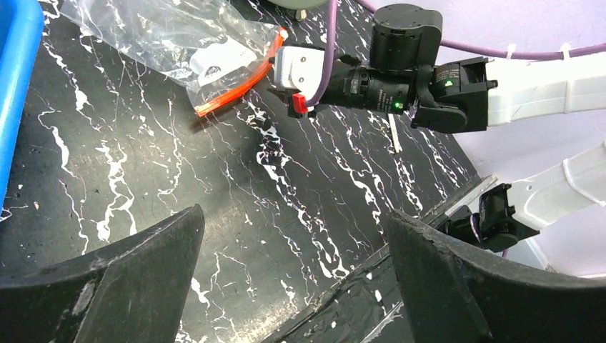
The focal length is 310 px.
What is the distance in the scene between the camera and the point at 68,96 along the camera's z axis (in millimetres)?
354

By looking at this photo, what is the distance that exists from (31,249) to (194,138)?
206 mm

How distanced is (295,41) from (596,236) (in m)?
0.749

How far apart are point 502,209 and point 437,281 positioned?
468mm

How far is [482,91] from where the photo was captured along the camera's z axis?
1.042 feet

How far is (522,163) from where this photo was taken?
70.8cm

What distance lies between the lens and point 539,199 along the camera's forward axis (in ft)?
1.422

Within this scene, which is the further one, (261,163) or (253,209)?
(261,163)

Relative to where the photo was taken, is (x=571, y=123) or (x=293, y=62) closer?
(x=293, y=62)

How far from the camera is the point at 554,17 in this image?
588 millimetres

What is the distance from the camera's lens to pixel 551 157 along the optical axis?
66.5cm

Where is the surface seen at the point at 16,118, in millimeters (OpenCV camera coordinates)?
(-195, -38, 211)

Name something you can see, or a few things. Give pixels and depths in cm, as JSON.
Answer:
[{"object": "bag", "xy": [179, 43], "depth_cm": 44.1}]

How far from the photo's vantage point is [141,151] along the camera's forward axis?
1.209ft

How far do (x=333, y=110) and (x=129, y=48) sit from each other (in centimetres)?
34.0

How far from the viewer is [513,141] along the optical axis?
2.323 feet

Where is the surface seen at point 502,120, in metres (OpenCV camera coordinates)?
(0.226, -0.060, 0.336)

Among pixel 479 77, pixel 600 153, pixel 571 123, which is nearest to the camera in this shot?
pixel 479 77
